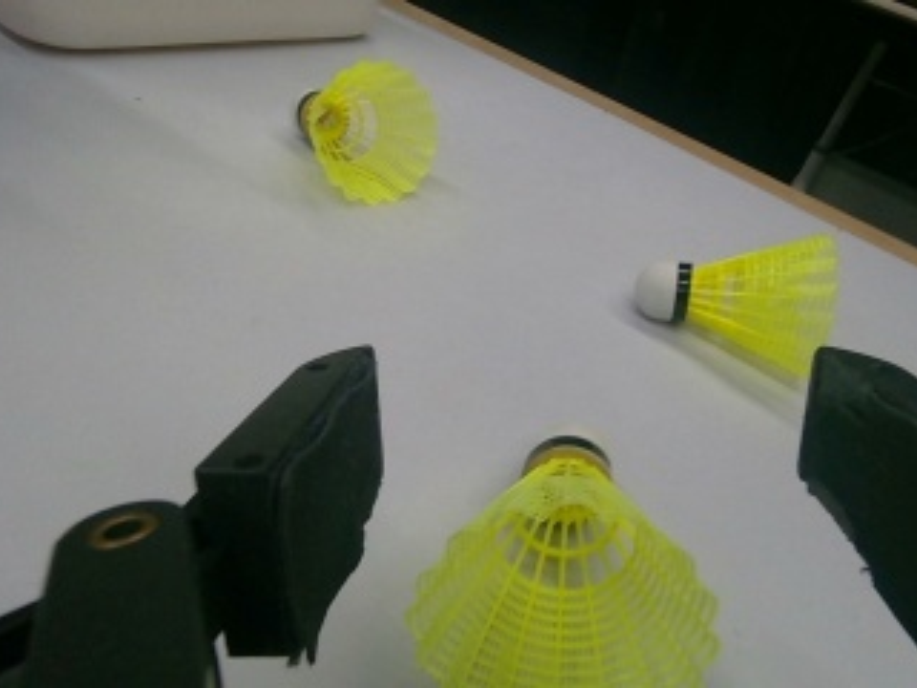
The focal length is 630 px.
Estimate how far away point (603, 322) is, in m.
0.277
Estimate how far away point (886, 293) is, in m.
0.376
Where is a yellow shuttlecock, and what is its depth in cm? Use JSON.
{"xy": [365, 121], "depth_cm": 30.4}
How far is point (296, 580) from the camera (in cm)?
6.8
